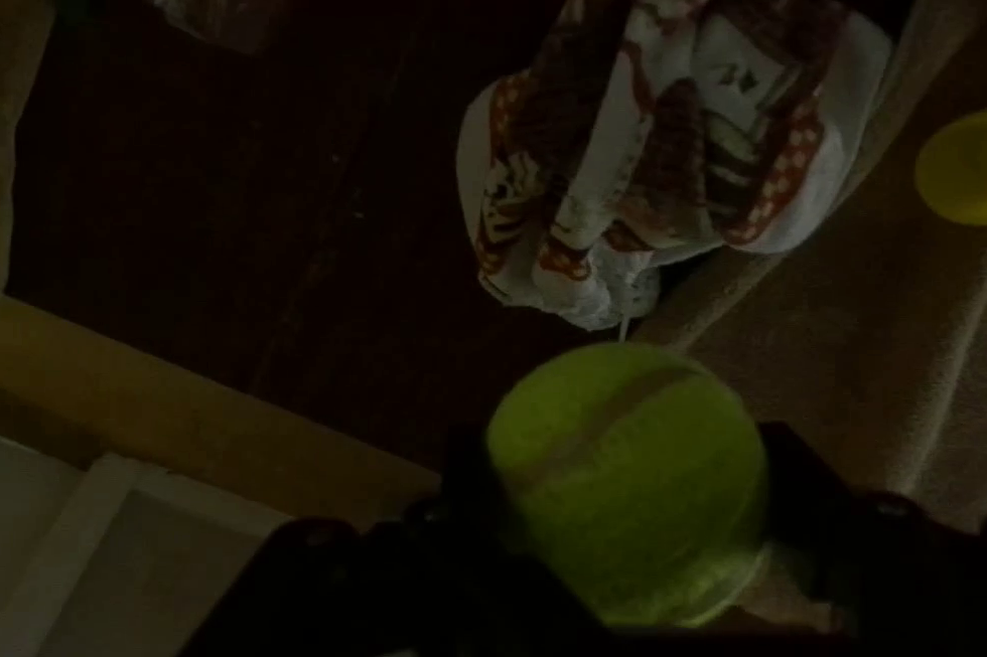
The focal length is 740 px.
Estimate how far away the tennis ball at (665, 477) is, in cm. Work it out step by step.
True size ≈ 5.1 cm
Endpoints: (515, 529), (762, 445)
Size in the image = √((762 − 515)² + (529 − 445)²) = 261 px
Distance = focal length × true size / size in the image = 740 × 5.1 / 261 = 14.5 cm
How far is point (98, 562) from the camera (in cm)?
174.9
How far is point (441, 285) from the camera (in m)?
0.496
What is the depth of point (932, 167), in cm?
39.1
